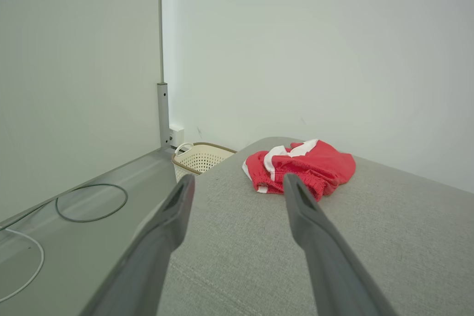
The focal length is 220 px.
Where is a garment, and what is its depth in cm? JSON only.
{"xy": [322, 172], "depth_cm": 34.4}
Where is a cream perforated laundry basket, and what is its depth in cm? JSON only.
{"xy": [204, 155], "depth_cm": 98.2}
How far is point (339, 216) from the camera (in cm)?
32.4
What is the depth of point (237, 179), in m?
0.41
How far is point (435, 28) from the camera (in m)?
0.51
